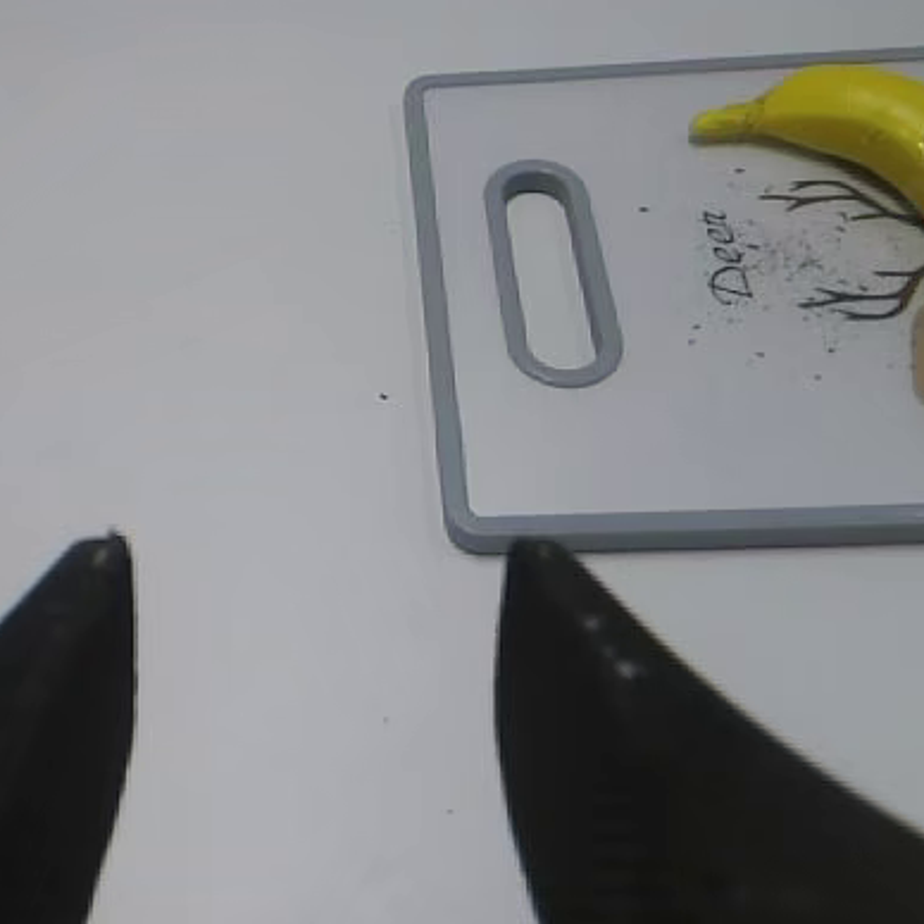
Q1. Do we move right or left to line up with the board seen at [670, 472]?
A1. right

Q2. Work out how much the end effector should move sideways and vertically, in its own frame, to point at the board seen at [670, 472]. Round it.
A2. 5 inches right and 4 inches down

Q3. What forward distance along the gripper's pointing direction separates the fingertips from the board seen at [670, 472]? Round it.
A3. roughly 9 inches

